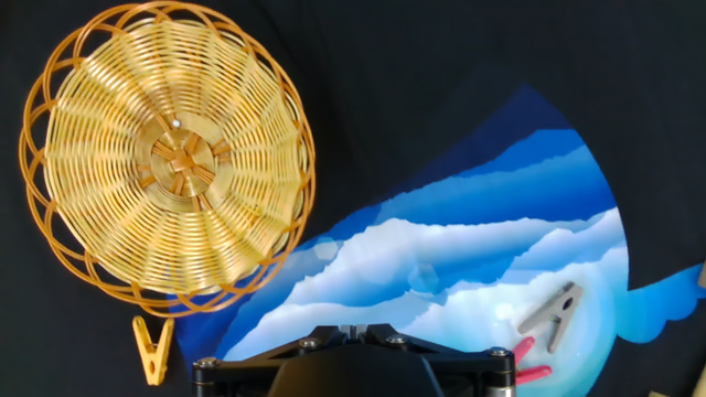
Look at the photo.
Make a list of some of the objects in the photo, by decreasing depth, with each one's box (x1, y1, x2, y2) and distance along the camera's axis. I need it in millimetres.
- yellow clothespin: [132, 316, 174, 386], 405 mm
- wicker basket: [19, 1, 314, 318], 389 mm
- red clothespin: [513, 336, 553, 386], 385 mm
- gray clothespin: [518, 282, 582, 354], 377 mm

